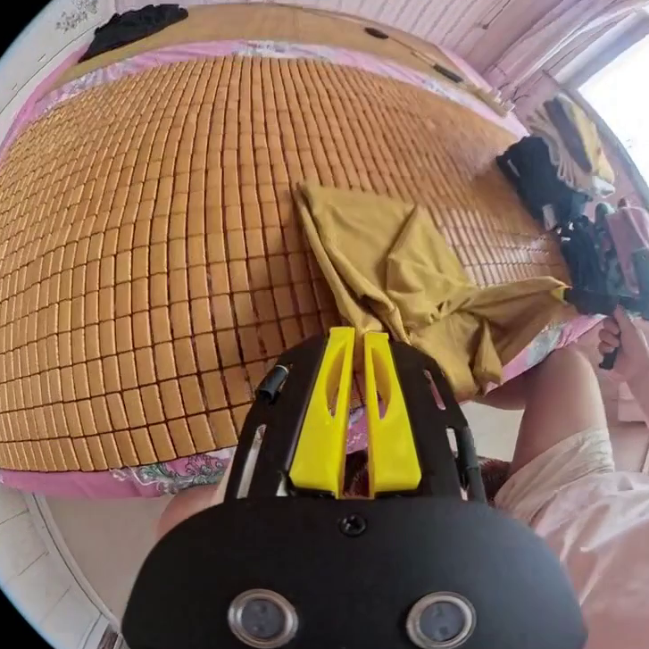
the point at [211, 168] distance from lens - 34.3cm
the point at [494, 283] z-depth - 43.5cm
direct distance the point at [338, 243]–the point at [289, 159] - 18.8cm
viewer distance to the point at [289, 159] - 38.4cm
